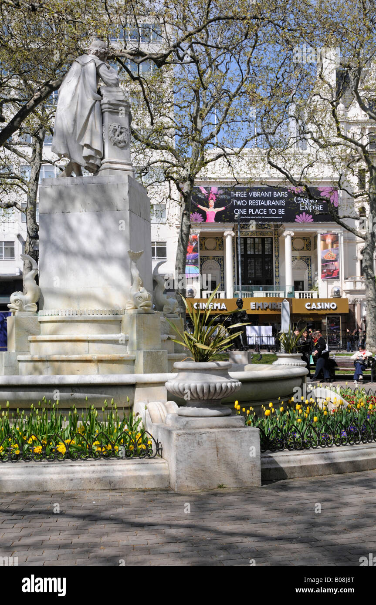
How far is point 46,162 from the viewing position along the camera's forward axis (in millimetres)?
27375

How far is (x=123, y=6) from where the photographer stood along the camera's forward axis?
20.2 m

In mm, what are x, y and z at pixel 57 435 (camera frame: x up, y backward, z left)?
(-1503, -6883, 1471)

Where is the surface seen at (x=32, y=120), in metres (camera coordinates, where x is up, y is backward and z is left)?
(7.67, -25.78, 6.57)

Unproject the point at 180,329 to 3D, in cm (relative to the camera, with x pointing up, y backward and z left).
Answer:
(-51, -1162, 15)

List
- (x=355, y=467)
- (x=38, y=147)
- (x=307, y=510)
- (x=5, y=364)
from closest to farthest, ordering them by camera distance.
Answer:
(x=307, y=510), (x=355, y=467), (x=5, y=364), (x=38, y=147)

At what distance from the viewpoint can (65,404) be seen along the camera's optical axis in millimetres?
8156

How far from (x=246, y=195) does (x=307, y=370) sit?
1818 inches

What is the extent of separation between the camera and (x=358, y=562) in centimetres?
423

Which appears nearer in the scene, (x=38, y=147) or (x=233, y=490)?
(x=233, y=490)

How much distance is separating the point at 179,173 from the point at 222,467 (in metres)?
21.1

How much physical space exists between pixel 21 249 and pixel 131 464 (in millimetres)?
50021

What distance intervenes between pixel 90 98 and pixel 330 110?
2053 centimetres

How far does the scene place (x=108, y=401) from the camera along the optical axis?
27.0 ft

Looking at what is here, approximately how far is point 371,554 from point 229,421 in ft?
7.70

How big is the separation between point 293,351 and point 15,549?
947cm

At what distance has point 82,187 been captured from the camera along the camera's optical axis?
1026cm

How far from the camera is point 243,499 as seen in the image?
5.89 metres

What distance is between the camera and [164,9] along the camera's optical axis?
23.4m

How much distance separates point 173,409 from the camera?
25.2 ft
